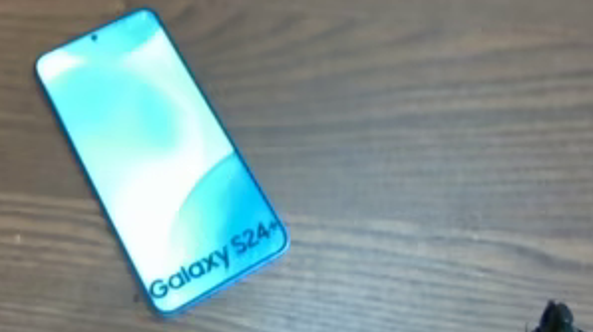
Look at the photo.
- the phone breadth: 71 millimeters.
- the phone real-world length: 156 millimeters.
